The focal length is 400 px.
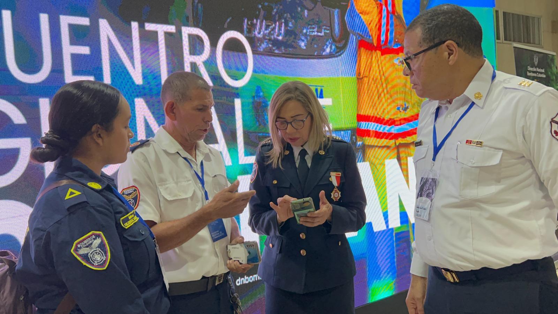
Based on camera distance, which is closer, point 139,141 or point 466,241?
point 466,241

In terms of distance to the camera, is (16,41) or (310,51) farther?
(310,51)

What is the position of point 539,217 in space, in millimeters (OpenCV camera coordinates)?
(961, 222, 1481)

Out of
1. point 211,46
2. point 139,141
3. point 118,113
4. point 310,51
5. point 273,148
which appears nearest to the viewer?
point 118,113

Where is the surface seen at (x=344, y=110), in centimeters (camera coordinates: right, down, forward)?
(60, -43, 369)

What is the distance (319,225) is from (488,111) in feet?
3.29

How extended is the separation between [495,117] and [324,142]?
0.95 m

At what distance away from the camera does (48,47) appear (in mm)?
2287

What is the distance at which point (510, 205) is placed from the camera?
1.48 meters

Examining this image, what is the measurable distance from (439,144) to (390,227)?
2398 millimetres

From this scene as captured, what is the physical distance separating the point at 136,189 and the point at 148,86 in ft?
3.68

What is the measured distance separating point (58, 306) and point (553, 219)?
5.69 feet

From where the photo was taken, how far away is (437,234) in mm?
1611

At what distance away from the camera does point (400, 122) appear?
411 centimetres

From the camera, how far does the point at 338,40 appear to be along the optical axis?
367cm

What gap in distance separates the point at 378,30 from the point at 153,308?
3.39 m

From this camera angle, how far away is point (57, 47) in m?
2.32

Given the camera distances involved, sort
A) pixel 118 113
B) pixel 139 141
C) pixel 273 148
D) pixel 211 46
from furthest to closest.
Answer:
1. pixel 211 46
2. pixel 273 148
3. pixel 139 141
4. pixel 118 113

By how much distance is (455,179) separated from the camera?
5.16 ft

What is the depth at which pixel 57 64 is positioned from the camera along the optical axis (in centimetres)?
231

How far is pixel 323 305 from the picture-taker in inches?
82.5

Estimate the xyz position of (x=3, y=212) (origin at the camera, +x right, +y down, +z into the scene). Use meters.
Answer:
(-1.49, 0.30, 2.17)
